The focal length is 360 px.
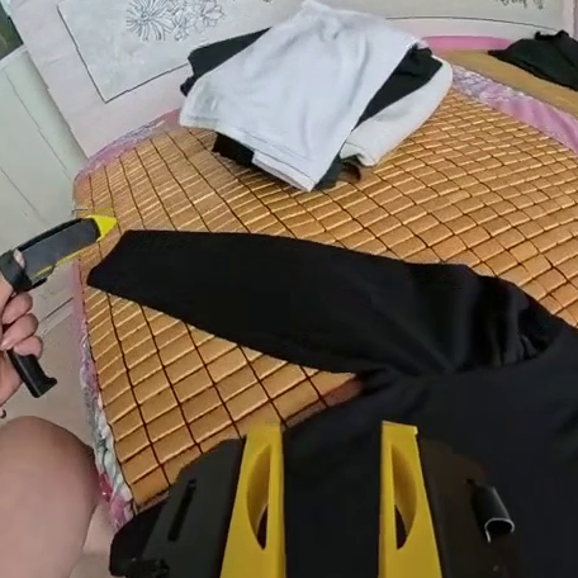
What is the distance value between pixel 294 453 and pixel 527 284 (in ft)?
1.002

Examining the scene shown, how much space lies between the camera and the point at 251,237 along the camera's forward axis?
1.367 ft

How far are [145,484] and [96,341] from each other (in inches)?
7.66

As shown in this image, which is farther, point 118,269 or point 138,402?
point 118,269

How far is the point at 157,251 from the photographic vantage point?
443mm

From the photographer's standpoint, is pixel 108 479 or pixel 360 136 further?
pixel 360 136

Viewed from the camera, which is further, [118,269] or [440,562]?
[118,269]

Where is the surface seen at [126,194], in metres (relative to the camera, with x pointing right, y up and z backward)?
(-0.266, 0.171, -0.581)

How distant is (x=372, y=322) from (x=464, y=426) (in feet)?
0.400

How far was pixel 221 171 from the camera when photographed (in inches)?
21.02

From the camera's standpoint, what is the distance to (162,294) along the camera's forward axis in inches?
15.67

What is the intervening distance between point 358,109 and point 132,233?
32.3 cm

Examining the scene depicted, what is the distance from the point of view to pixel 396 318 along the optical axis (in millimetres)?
311

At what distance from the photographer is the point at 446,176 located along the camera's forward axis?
483mm

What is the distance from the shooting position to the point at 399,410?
0.256m

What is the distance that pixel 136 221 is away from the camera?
0.507m

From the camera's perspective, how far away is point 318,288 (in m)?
0.351

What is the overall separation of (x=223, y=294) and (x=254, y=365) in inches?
3.52

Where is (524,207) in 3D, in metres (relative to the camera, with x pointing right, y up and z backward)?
(0.306, 0.134, -0.431)

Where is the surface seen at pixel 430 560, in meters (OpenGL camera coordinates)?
(0.029, -0.053, -0.053)

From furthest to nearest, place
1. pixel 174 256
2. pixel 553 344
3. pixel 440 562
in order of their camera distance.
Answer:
pixel 174 256, pixel 553 344, pixel 440 562

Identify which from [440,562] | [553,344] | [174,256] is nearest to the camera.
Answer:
[440,562]

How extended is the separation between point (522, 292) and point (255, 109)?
355mm
